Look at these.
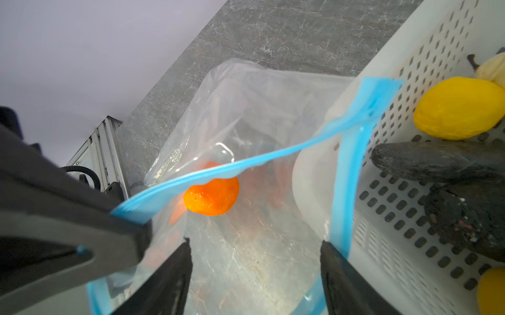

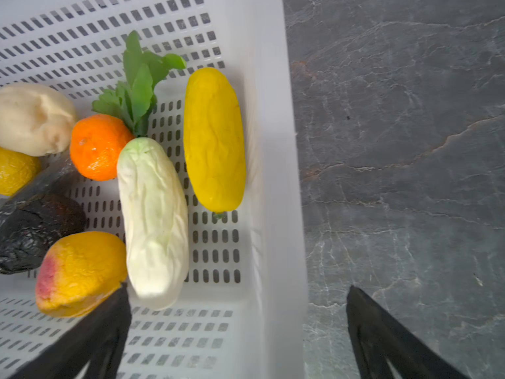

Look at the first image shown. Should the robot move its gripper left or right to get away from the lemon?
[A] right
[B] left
B
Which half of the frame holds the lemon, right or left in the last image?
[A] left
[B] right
A
